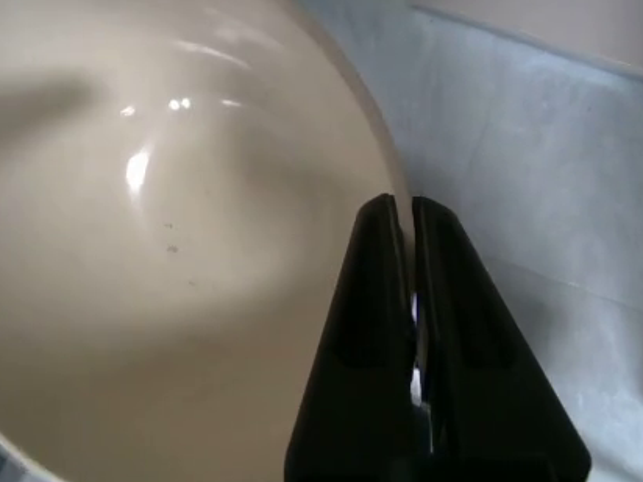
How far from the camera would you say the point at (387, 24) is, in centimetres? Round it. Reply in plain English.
Looking through the camera, the point at (387, 24) is about 65 centimetres away.
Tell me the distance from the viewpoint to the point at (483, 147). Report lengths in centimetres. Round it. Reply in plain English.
Relative to the camera, the point at (483, 147) sits at a depth of 64 centimetres.
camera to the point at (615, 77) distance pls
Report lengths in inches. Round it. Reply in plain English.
Relative to the camera, the point at (615, 77) sits at a depth of 23 inches.
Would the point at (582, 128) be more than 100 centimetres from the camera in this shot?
no
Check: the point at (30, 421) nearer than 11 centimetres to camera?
no
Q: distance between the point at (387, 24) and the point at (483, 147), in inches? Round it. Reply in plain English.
The real-world distance between the point at (387, 24) and the point at (483, 147) is approximately 8 inches.
